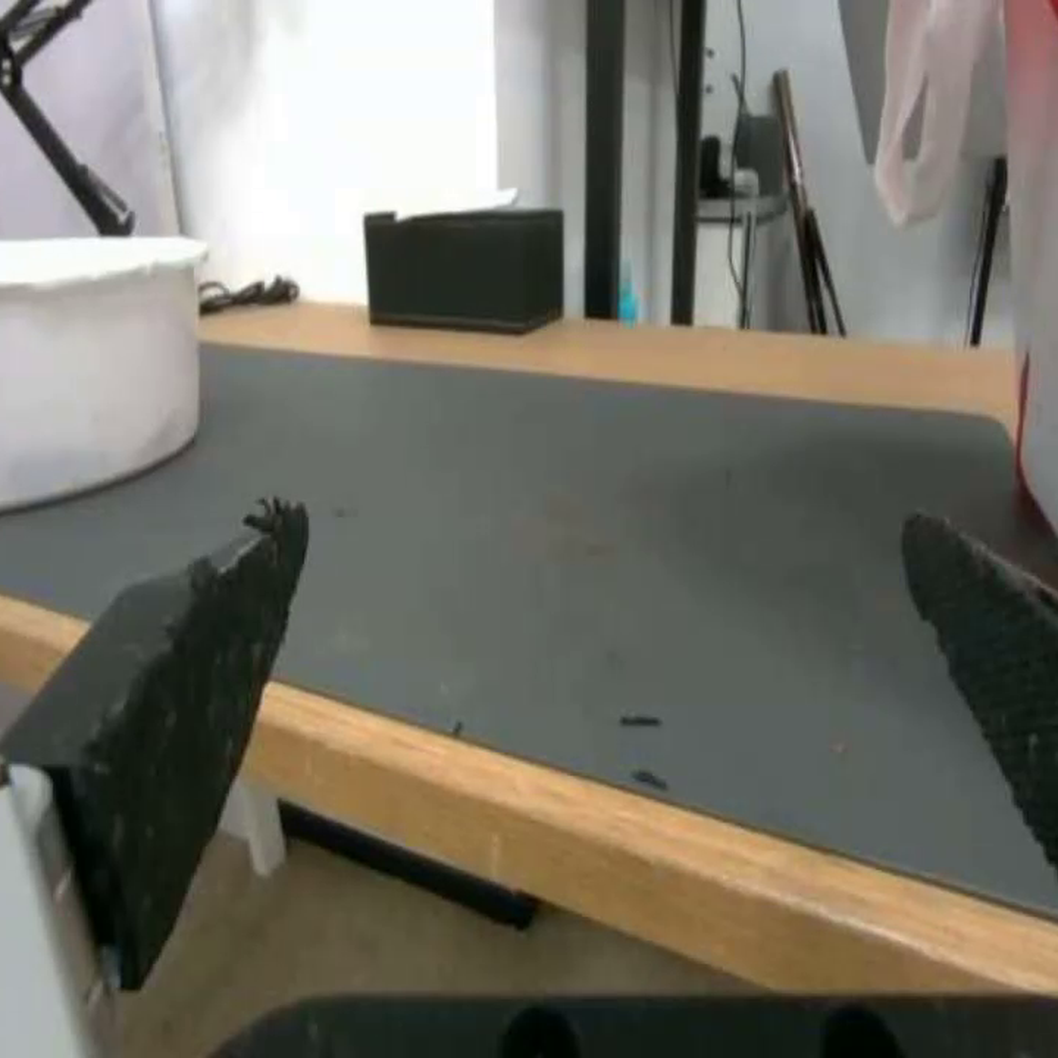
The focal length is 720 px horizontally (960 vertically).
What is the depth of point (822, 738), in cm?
24.1
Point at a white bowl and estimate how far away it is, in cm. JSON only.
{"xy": [11, 376], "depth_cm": 35.6}
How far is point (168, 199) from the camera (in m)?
1.033
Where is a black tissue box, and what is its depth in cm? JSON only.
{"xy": [466, 271], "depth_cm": 78.1}
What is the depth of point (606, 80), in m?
0.934
